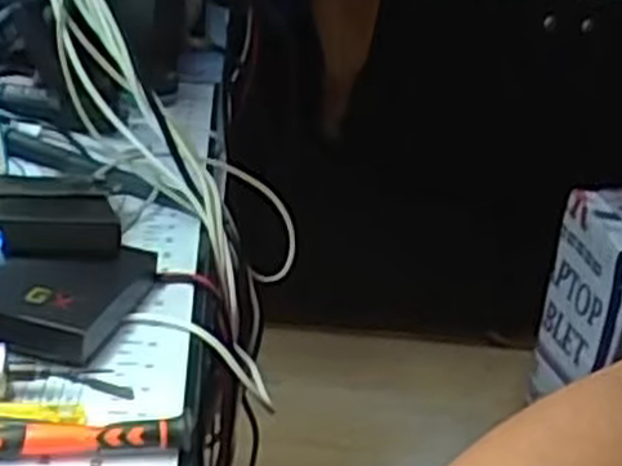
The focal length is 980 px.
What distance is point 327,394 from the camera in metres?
1.846

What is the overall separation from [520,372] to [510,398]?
3.61 inches

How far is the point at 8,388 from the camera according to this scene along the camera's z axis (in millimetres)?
417

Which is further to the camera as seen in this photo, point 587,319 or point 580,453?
point 587,319

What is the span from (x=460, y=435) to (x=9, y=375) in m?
1.476

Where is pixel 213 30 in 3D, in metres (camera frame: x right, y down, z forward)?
(-0.093, -0.192, 0.931)

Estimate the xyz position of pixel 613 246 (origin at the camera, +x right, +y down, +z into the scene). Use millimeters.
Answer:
(278, 13, 911)

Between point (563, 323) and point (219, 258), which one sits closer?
point (219, 258)

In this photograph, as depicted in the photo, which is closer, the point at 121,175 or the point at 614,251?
the point at 121,175

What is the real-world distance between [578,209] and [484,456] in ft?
2.219

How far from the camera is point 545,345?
40.62 inches

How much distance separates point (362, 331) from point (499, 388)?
1.000 ft

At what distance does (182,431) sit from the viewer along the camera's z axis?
399 millimetres

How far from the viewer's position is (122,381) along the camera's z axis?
1.465 ft

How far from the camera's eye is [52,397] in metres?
0.428

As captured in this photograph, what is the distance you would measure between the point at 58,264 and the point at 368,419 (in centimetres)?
136.0

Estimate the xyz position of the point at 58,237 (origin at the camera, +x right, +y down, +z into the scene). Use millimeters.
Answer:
(-129, 2, 497)

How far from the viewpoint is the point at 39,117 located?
0.716 metres

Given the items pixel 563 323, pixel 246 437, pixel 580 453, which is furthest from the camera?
pixel 563 323

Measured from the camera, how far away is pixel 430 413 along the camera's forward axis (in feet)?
6.054

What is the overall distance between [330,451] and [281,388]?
19.4cm

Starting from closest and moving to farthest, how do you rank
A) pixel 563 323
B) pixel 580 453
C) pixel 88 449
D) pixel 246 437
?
pixel 580 453 → pixel 88 449 → pixel 246 437 → pixel 563 323

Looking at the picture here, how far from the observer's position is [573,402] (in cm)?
38.7
